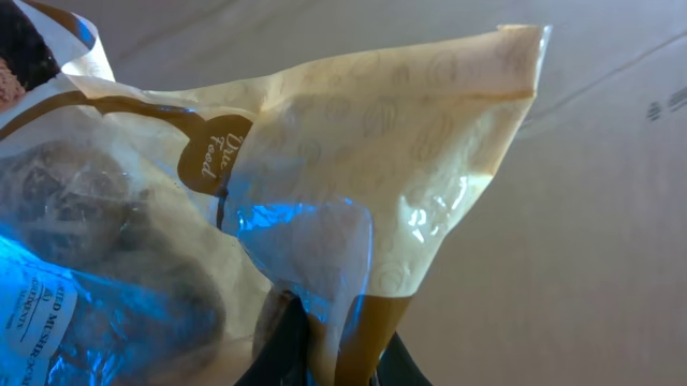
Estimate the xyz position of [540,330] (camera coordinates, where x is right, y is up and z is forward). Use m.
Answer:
(0.180, -0.125, 0.311)

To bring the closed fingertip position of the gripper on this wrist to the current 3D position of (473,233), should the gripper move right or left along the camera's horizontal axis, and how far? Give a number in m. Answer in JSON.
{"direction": "right", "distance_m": 0.099}

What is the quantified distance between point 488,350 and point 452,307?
68 mm

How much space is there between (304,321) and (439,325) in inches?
9.21

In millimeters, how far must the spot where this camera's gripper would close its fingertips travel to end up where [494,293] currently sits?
231

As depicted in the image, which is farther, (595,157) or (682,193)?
(682,193)

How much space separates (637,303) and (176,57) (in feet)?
1.427

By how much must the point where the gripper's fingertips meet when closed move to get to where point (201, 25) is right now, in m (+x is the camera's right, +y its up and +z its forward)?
(-0.070, 0.119, 0.081)

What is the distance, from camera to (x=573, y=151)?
0.254m

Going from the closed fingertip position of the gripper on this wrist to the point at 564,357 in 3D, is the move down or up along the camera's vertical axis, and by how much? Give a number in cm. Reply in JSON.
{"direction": "down", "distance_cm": 12.5}

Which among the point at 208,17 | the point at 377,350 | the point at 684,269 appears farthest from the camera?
the point at 684,269

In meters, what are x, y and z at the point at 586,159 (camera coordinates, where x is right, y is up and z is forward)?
(0.185, 0.024, 0.259)

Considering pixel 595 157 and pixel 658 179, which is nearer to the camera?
pixel 595 157

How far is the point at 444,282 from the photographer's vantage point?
0.876 feet

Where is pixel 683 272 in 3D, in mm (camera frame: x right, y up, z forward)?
(327, -78, 329)

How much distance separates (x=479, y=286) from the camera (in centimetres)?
27.6

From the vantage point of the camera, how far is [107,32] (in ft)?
0.550

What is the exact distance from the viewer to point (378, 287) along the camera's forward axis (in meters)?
0.067

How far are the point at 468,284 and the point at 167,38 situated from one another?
0.855 ft

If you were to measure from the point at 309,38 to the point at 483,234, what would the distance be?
184mm

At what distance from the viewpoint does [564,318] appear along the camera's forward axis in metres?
0.313

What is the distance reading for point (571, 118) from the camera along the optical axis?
24.5 centimetres

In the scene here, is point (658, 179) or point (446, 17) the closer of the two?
point (446, 17)

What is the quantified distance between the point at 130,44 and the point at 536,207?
0.283 m

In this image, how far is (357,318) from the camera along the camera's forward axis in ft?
0.229

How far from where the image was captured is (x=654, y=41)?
0.239 metres

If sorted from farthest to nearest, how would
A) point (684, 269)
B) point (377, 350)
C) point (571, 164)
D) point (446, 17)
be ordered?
point (684, 269)
point (571, 164)
point (446, 17)
point (377, 350)
